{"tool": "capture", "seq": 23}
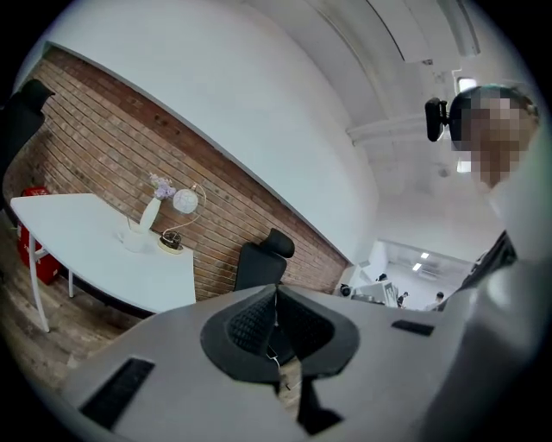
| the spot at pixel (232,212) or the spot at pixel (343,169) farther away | The spot at pixel (343,169) |
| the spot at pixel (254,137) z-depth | 79.9 centimeters |
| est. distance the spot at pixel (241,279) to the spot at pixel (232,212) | 50.2 centimeters |
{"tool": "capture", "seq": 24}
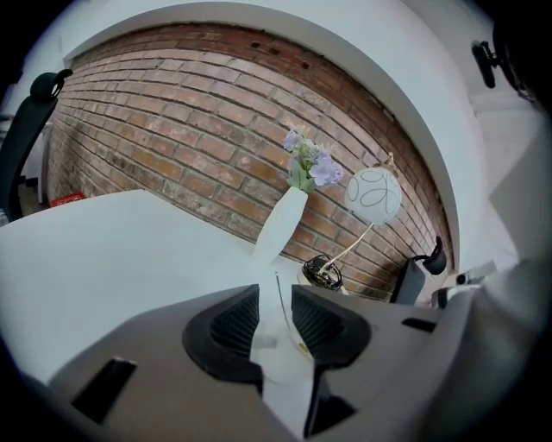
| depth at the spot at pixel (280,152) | 35.7 centimeters |
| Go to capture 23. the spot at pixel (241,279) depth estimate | 90.1 centimeters |
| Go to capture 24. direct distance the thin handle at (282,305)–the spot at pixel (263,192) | 30.1 centimeters |
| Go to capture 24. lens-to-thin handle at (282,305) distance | 24.2 centimeters |
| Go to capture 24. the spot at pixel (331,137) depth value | 35.7 centimeters |
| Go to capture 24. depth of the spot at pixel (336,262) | 49.3 centimeters |
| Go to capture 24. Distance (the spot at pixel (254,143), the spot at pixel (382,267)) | 80.1 centimeters |
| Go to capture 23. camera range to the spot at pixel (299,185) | 109.8 centimeters |
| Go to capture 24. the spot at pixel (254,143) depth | 34.2 centimeters |
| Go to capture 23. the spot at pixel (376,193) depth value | 237.2 centimeters |
